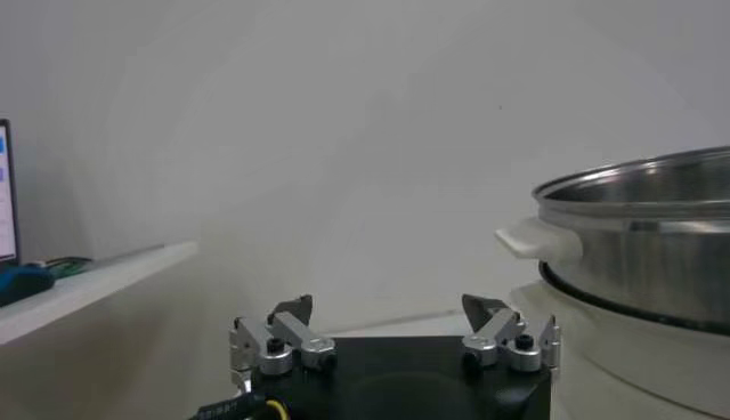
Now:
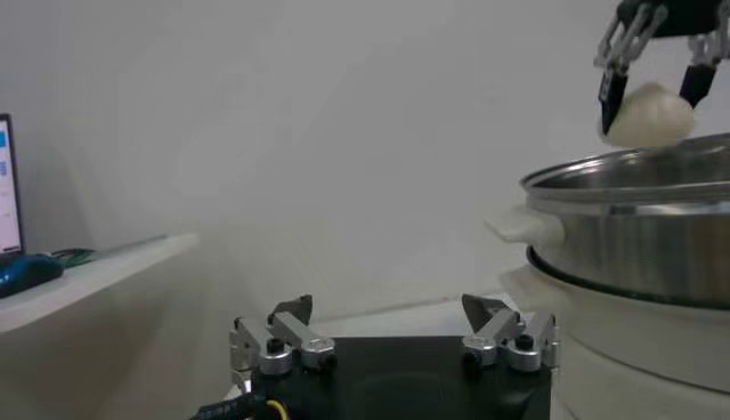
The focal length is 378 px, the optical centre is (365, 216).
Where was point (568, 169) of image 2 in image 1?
[584, 178]
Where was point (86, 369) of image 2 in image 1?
[82, 380]
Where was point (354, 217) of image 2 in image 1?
[357, 226]
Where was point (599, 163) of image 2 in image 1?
[617, 173]
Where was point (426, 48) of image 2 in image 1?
[431, 54]
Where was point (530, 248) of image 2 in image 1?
[544, 264]
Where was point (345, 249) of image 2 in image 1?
[347, 259]
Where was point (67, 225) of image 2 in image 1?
[65, 233]
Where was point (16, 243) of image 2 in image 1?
[11, 251]
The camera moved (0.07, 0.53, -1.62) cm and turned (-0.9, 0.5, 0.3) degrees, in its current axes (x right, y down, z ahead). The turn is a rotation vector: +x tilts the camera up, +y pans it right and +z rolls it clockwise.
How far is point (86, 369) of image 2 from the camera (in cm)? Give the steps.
Same point in image 1: (82, 380)
Lens distortion: small
Corrected for the turn = (82, 380) rotated by (0.9, -0.5, -0.3) degrees = (80, 376)
Disparity in y = 376 - 369 = 7 px, too small to triangulate
Depth by eye: about 74.4 cm
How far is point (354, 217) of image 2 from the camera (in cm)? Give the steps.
Same point in image 1: (357, 226)
Lens distortion: small
Corrected for the turn = (357, 226) rotated by (0.9, -0.5, -0.3) degrees = (354, 220)
Disparity in y = 220 - 217 = 3 px, too small to triangulate
Depth by eye: about 65.2 cm
